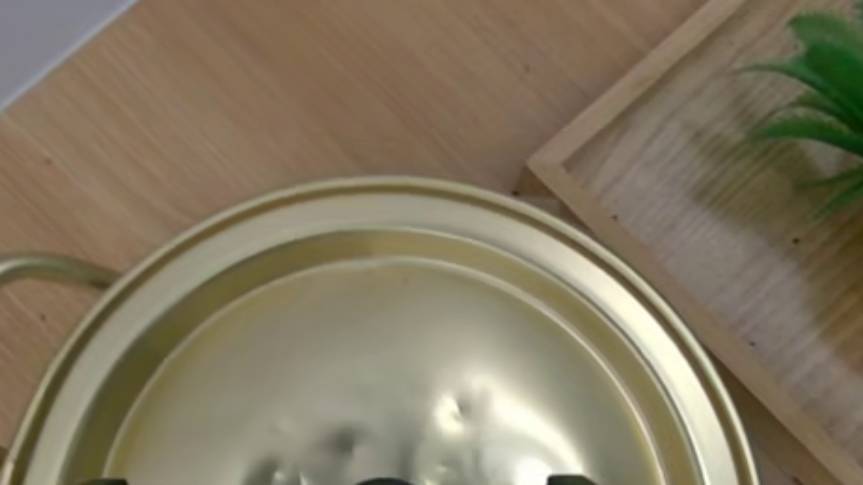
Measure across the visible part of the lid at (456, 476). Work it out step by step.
Real size ≈ 16.7 cm
Edges: (0, 476), (755, 476)
Size in the image = 755 − 0 = 755 px
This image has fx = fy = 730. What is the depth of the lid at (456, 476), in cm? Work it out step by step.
Depth = focal length × real size ÷ size in the image = 730 × 16.7 ÷ 755 = 16.1 cm
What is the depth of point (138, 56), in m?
0.26
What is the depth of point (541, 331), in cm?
17.1
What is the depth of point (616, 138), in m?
0.24
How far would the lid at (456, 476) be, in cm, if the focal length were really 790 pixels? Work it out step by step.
Depth = focal length × real size ÷ size in the image = 790 × 16.7 ÷ 755 = 17.5 cm
